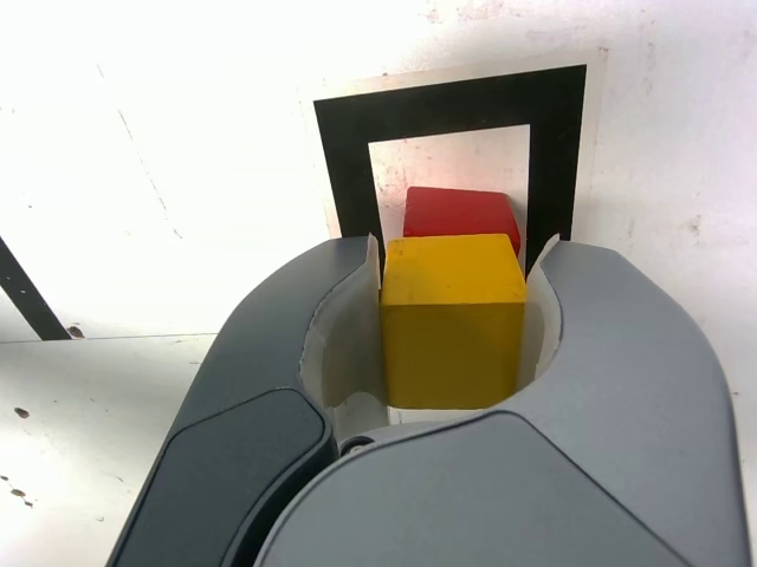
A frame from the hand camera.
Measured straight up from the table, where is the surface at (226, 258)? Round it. 0 cm
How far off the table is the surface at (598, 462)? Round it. 14 cm
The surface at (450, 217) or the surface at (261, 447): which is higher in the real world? the surface at (261, 447)
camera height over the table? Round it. 18 cm
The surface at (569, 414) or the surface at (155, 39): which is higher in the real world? the surface at (569, 414)
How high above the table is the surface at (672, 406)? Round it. 13 cm
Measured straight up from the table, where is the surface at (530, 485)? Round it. 15 cm
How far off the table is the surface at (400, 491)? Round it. 15 cm
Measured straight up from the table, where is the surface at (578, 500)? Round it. 15 cm
